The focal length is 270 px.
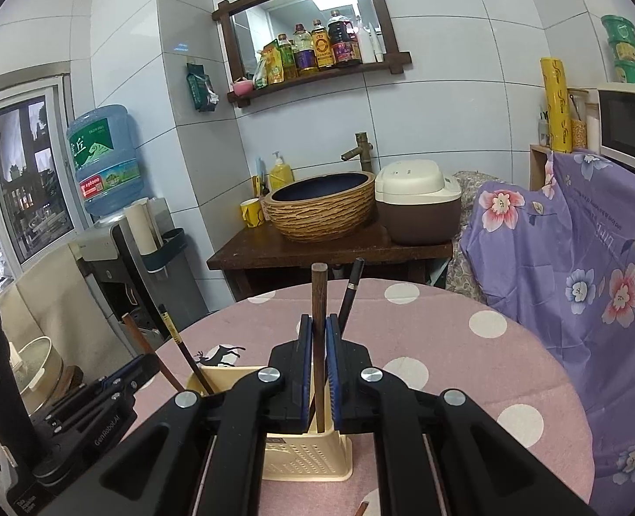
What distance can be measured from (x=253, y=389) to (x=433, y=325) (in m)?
0.426

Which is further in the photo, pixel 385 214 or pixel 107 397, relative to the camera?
pixel 385 214

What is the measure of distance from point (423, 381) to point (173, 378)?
32.0 cm

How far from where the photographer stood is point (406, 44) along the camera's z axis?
768mm

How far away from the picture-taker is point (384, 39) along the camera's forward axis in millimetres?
756

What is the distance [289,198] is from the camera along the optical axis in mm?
996

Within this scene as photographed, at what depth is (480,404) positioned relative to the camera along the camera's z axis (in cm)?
27.0

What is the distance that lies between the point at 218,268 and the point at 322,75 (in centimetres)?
81.7

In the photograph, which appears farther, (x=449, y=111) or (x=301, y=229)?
(x=449, y=111)

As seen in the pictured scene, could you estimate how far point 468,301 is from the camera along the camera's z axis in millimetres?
453

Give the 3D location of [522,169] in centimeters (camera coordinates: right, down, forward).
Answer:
(89.6, -38.4, 87.6)

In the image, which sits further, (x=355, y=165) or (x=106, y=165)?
(x=355, y=165)

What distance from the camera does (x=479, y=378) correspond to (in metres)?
0.306

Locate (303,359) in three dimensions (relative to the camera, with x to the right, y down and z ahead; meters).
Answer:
(-0.005, 0.033, 0.084)

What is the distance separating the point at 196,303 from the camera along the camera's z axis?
1068 millimetres

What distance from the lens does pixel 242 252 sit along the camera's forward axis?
90.5 cm

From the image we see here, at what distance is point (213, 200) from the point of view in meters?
0.960

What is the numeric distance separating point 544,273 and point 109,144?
137.3 cm

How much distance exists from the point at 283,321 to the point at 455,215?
0.497 m

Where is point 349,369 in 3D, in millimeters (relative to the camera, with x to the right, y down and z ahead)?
(10, 36, 80)

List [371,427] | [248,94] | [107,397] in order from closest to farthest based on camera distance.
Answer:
[371,427]
[107,397]
[248,94]

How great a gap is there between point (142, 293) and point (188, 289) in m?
0.245

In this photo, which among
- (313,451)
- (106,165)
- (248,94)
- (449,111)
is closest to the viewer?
(313,451)
